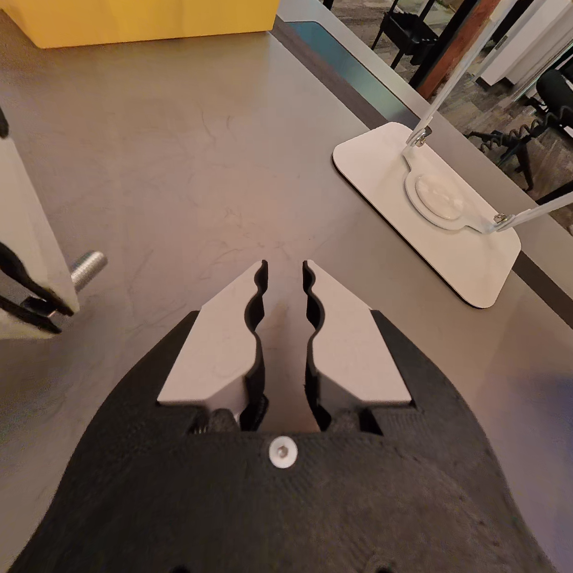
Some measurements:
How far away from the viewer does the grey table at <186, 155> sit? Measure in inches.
about 7.8 inches
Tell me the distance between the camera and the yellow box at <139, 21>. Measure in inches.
about 8.7 inches
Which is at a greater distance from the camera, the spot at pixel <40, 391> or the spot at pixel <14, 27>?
the spot at pixel <14, 27>
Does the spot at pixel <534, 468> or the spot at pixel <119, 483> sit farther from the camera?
the spot at pixel <534, 468>
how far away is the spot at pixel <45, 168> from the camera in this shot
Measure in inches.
about 6.2 inches
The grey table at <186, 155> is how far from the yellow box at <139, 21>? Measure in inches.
about 5.8 inches
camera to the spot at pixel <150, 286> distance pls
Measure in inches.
about 5.9 inches
